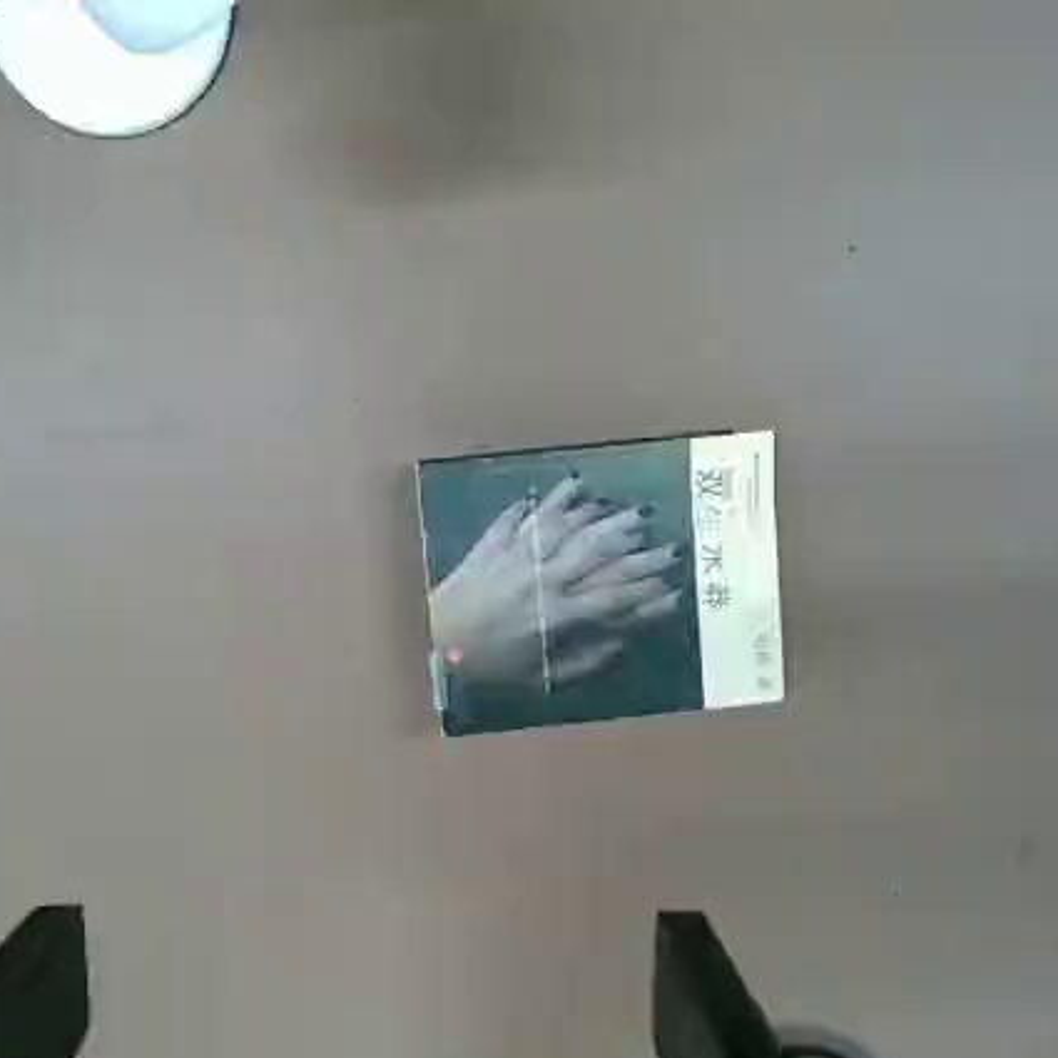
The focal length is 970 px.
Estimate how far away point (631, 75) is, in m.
0.54
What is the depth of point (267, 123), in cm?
54.8
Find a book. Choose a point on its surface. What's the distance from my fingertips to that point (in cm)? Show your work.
Where the fingertips would meet: pixel (376, 924), depth ≈ 15.6 cm
Book: pixel (596, 588), depth ≈ 57.5 cm
Ahead = object depth − fingertip depth = 57.5 − 15.6 = 41.9 cm
Right of the fingertips ≈ 10.8 cm
Down from the fingertips ≈ -6.4 cm
Straight-line distance = √(ahead² + right² + down²) = √(41.9² + 10.8² + (-6.4)²) = 43.7 cm
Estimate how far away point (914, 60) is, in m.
0.54
